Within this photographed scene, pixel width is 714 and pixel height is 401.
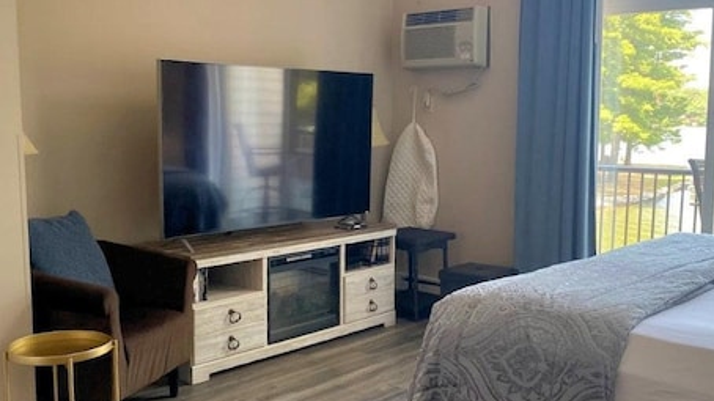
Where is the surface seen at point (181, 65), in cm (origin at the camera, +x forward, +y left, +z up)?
(378, 83, 64)

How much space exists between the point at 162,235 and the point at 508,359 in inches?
82.6

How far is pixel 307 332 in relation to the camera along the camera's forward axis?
4.36 meters

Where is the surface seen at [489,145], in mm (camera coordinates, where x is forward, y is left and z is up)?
(5054, -865, 358)

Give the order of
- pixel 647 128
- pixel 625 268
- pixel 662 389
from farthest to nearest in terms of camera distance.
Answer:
pixel 647 128 → pixel 625 268 → pixel 662 389

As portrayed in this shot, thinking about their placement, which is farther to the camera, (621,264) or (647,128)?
(647,128)

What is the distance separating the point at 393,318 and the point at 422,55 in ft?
5.66

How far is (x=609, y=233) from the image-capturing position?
4.77 meters

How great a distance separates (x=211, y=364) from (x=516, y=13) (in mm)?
2794

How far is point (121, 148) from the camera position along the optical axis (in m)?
3.99

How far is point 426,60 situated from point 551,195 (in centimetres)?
123

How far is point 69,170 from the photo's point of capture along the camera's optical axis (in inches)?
149

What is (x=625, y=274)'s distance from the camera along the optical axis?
266 centimetres

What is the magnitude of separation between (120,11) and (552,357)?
2.83 metres

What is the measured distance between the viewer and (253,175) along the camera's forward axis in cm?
421

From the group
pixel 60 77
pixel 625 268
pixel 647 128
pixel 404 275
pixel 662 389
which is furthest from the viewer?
pixel 404 275

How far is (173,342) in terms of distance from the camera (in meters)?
3.41

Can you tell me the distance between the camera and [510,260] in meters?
4.99

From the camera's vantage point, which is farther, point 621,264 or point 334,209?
point 334,209

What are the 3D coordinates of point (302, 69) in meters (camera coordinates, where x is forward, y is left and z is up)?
(4.36, 0.30, 0.72)

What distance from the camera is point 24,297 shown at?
293 centimetres

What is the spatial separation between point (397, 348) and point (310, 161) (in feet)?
3.86
